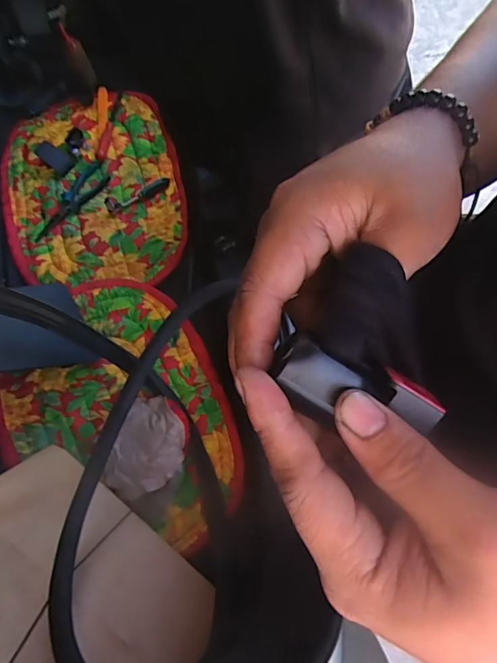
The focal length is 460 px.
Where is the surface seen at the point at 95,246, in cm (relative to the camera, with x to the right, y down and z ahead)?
(-29.0, -16.1, 87.8)

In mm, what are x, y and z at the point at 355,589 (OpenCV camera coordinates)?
(35, 84, 151)

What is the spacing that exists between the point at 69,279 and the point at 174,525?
0.47 m

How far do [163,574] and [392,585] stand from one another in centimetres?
59.7

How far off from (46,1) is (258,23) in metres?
0.77

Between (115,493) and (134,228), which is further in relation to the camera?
(134,228)

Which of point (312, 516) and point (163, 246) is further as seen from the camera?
point (163, 246)

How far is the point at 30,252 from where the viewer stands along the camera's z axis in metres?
0.88

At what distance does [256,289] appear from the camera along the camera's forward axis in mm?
183

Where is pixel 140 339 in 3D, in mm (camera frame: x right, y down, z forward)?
(-190, 15, 816)

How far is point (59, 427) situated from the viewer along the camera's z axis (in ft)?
2.50

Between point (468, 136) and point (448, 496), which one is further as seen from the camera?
point (468, 136)

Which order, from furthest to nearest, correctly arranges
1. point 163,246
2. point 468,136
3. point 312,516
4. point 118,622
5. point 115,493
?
point 163,246 > point 115,493 > point 118,622 > point 468,136 > point 312,516

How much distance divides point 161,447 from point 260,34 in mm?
580

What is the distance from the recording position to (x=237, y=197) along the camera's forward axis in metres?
0.77

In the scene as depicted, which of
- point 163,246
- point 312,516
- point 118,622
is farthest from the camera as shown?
point 163,246

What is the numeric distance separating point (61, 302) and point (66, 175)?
0.957 feet

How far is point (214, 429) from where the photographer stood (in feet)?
2.46

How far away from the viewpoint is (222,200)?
30.63 inches

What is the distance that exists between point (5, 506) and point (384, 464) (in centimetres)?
63.7

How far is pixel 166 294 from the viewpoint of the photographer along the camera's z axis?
848 mm

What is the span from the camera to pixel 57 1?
1.03 meters

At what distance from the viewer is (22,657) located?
515mm
